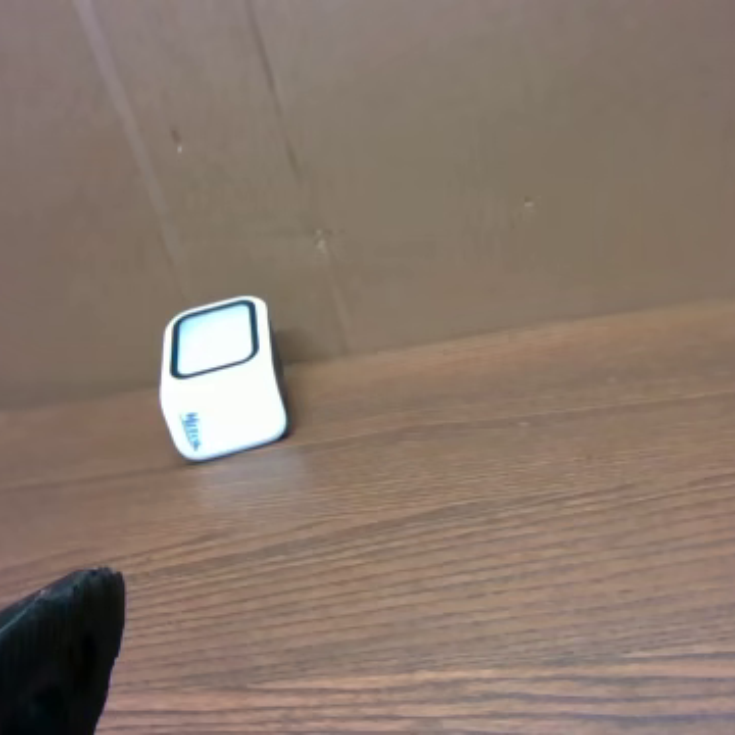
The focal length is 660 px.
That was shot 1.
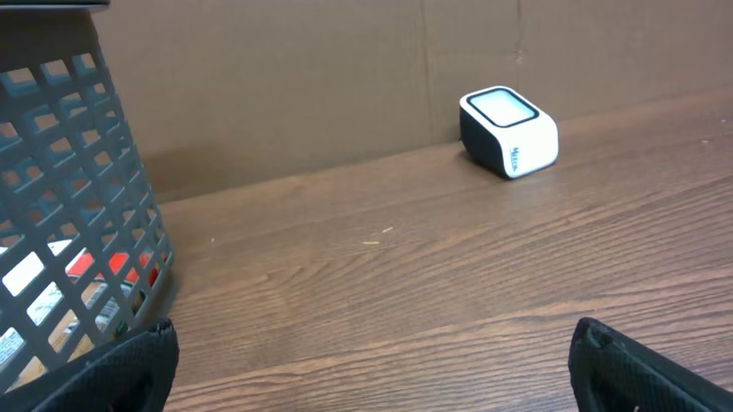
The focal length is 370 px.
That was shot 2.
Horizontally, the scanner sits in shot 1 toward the left.
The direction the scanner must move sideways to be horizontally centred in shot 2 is left.
